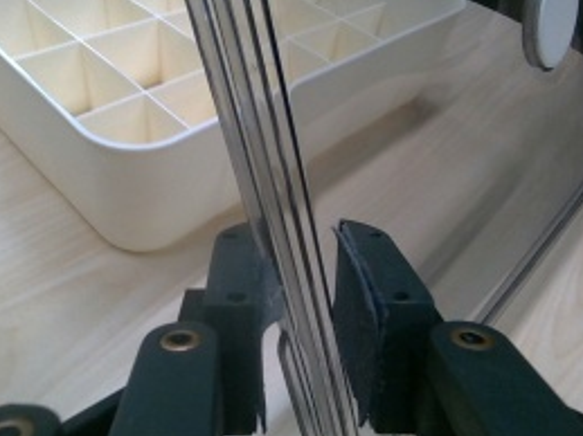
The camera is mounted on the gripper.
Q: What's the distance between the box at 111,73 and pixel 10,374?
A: 16.8 cm
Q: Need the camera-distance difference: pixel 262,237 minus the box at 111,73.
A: -18.7 cm
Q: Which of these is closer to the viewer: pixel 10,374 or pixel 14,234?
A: pixel 10,374
